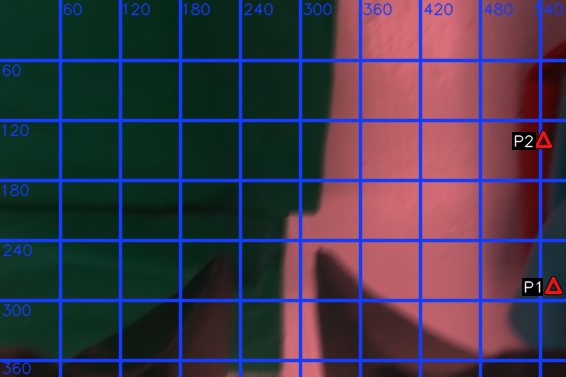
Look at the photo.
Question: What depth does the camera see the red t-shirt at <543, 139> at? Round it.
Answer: Around 15 cm

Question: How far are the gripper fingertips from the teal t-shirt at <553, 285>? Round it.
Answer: Around 9 cm

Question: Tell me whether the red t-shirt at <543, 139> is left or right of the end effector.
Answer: Right

